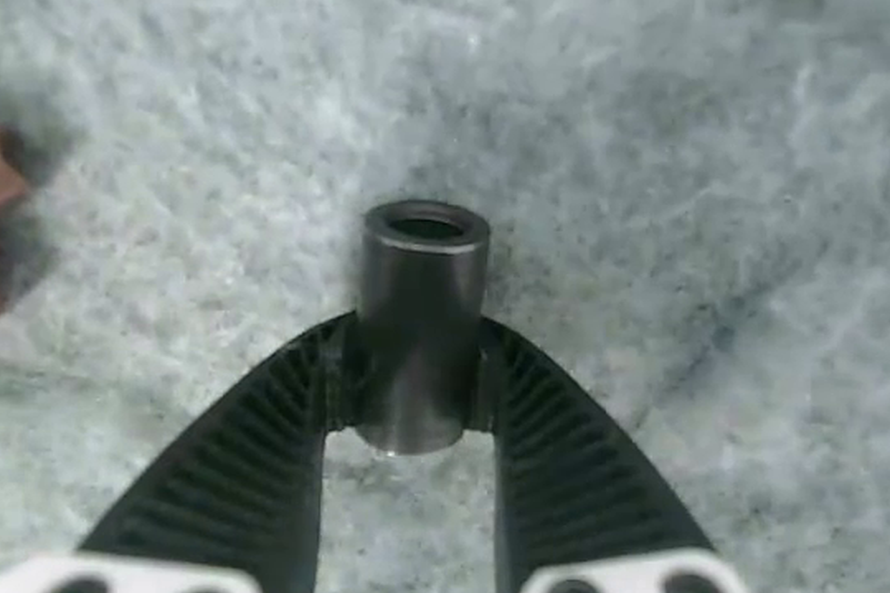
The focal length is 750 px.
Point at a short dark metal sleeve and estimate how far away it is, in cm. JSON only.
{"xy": [420, 291], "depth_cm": 10.1}
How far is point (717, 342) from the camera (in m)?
0.122
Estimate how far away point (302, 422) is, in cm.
10.0
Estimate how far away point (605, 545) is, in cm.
8.2
